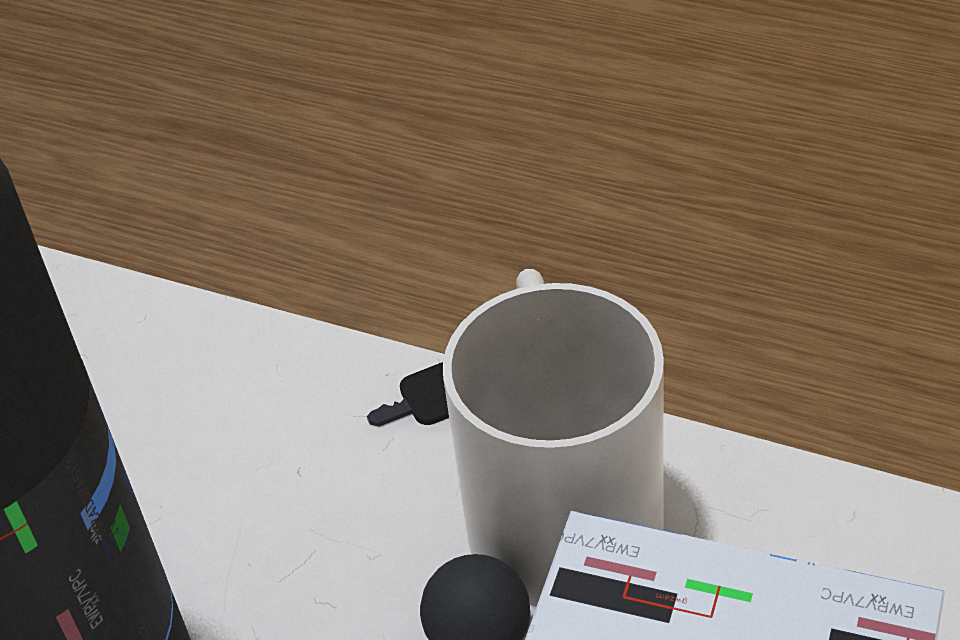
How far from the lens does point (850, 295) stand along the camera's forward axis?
1878mm

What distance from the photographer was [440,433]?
66.4 centimetres

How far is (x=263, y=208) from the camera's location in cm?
206.8

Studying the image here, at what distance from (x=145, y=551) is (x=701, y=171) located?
5.204 feet

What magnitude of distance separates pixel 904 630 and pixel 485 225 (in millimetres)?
1540

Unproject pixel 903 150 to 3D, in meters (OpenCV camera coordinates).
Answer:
(0.538, -0.216, 2.044)

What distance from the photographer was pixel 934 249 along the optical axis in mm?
1918

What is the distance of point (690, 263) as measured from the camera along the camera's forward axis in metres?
1.936

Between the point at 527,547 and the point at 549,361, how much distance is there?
75mm

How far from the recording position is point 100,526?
0.496 m

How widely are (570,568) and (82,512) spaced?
15.4 centimetres

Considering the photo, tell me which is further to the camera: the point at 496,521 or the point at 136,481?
the point at 136,481

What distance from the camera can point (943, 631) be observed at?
58.0 cm

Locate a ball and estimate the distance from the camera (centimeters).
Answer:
(475,601), 56.1 centimeters

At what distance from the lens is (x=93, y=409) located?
1.598 ft

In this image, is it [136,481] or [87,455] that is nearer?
[87,455]

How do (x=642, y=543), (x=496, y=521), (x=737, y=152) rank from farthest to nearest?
(x=737, y=152), (x=496, y=521), (x=642, y=543)

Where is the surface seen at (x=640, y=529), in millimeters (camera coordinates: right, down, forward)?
(52, 68, 525)
